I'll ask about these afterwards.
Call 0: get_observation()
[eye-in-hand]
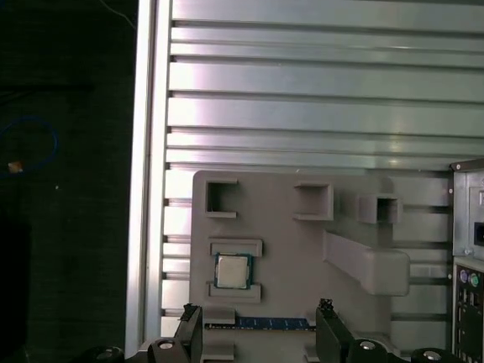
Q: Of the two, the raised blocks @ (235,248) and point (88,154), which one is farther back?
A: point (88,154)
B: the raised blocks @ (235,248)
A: A
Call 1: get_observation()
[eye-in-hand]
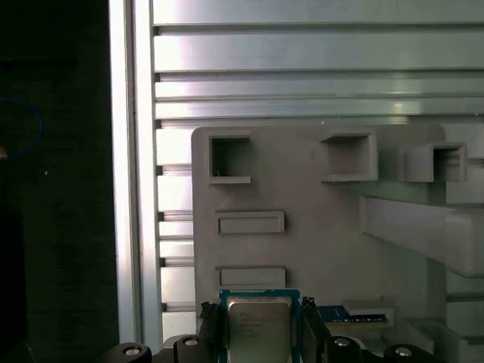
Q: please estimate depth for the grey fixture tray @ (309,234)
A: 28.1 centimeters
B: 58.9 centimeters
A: A
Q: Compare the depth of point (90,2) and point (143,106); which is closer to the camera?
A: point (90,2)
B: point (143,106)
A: B
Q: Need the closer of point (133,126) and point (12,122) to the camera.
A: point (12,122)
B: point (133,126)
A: B
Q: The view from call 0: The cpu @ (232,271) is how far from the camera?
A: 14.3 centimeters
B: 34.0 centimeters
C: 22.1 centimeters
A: B
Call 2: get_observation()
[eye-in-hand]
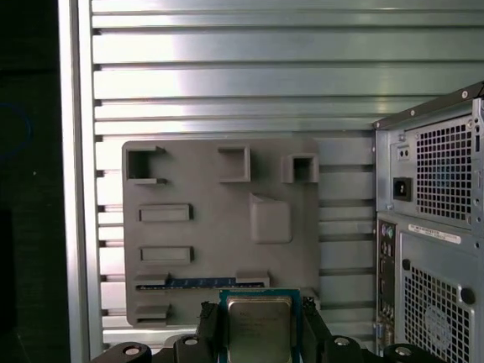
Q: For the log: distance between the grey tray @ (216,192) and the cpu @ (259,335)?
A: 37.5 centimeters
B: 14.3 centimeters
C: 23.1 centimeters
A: C
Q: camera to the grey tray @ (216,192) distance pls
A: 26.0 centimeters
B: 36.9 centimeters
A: B
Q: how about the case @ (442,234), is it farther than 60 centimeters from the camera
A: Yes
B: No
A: B
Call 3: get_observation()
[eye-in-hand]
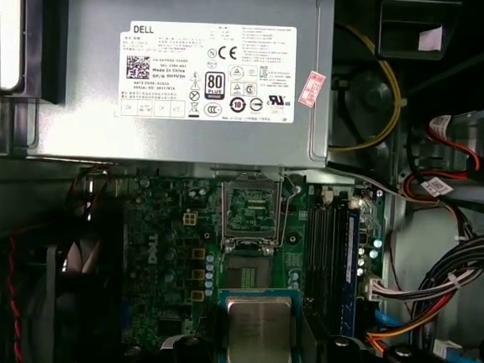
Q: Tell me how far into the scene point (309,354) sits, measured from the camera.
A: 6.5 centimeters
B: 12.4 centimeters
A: B
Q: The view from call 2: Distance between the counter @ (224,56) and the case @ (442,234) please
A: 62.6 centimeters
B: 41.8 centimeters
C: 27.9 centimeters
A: C
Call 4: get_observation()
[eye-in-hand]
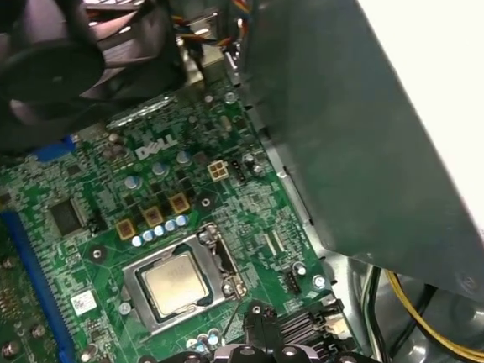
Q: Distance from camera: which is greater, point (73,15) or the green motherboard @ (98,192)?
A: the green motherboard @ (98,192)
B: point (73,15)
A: A
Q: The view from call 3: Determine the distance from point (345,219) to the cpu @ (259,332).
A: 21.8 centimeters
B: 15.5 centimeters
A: B
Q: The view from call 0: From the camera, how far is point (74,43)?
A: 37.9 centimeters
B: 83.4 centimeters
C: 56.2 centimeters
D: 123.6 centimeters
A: D
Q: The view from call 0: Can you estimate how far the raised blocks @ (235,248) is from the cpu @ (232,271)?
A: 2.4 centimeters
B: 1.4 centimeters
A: A
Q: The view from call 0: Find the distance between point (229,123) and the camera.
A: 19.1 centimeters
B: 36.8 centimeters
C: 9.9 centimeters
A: B
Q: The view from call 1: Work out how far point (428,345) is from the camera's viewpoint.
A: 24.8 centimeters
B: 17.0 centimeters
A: A
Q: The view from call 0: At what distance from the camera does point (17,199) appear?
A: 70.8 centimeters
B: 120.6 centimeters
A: B
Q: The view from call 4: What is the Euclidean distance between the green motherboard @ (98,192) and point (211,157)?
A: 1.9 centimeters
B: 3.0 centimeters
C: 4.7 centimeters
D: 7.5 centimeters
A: D
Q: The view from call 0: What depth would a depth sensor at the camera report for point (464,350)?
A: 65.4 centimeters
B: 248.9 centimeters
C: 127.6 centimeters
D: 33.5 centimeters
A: D
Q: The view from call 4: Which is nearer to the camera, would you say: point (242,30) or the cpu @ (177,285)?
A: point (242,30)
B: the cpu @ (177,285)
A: A
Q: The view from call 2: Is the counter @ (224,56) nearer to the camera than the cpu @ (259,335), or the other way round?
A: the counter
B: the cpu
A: B
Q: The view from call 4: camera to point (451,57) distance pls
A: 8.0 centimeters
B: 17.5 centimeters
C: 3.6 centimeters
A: A
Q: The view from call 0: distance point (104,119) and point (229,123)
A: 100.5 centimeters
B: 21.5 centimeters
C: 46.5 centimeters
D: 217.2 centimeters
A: A
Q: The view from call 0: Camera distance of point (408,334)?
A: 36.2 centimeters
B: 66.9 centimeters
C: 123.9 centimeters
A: A
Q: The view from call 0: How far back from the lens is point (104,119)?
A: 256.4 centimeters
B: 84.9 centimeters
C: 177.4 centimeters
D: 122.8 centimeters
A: D
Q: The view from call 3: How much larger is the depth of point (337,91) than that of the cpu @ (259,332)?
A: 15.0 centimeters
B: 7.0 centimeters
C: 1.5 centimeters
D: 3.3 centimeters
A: A
